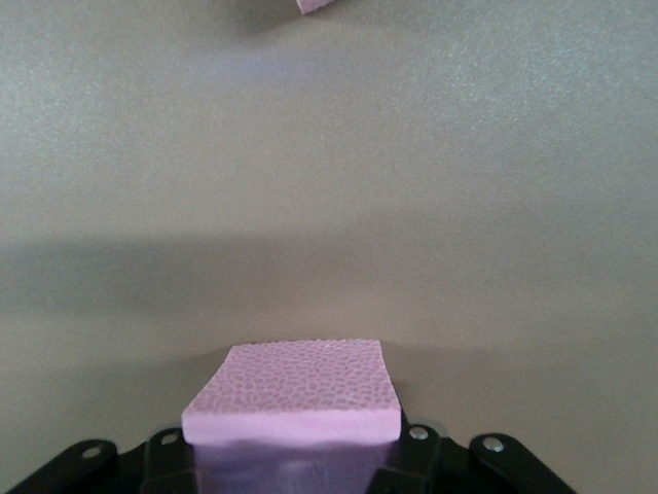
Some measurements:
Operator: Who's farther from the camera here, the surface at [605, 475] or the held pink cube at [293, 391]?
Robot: the surface at [605, 475]
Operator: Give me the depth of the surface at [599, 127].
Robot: 14.4 centimeters
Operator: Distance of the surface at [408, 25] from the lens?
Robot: 14.0 centimeters
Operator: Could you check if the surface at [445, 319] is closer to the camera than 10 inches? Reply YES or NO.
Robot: YES
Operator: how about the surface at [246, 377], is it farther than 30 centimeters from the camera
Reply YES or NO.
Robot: NO
